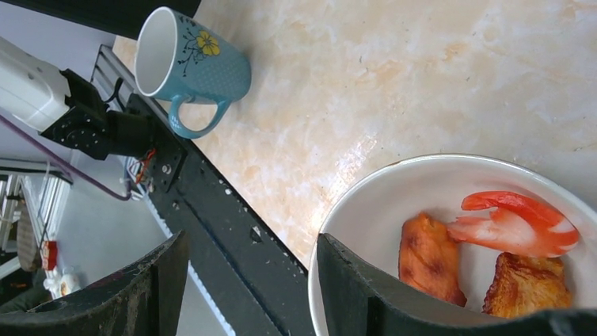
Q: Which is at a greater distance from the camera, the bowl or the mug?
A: The mug.
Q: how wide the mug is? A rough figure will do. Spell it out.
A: Eleven centimetres.
